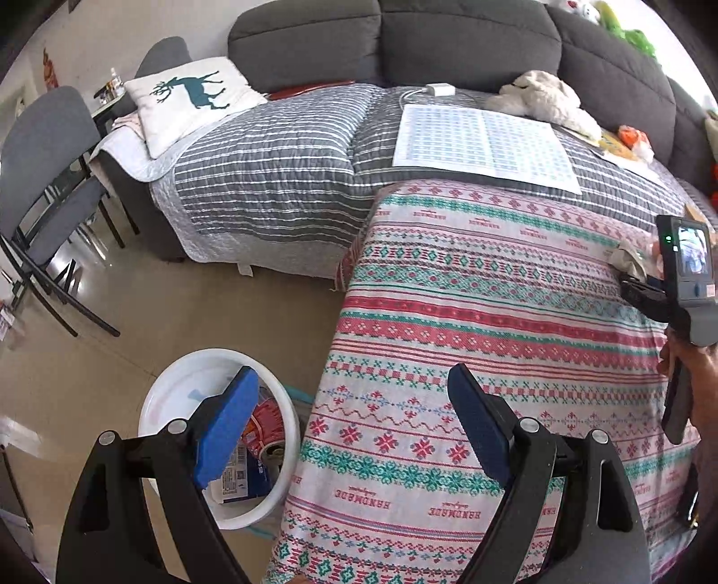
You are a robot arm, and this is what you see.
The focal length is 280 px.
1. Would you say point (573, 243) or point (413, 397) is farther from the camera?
point (573, 243)
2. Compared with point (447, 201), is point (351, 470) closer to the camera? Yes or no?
yes
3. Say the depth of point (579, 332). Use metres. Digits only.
0.209
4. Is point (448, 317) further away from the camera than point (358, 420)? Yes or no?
yes
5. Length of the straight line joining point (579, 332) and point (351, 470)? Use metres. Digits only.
0.250
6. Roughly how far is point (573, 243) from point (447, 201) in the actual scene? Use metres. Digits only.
0.183
